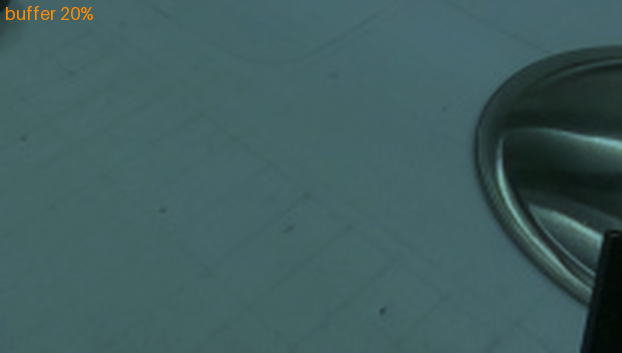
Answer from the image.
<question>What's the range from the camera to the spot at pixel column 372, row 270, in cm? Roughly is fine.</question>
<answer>It's roughly 21 centimetres from the lens.</answer>
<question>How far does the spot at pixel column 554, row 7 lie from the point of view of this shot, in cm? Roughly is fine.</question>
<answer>Roughly 32 centimetres.</answer>
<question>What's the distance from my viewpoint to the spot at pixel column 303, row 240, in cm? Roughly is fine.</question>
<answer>22 centimetres.</answer>
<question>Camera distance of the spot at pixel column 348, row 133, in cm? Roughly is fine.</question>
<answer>It's about 26 centimetres away.</answer>
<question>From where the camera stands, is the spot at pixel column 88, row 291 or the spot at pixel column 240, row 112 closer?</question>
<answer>Closer: the spot at pixel column 88, row 291</answer>
